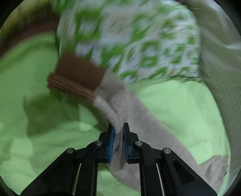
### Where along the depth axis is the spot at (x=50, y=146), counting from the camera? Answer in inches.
4.0 inches

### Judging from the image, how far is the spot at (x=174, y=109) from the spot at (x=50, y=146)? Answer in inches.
9.1 inches

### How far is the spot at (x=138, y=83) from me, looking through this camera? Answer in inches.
6.8 inches

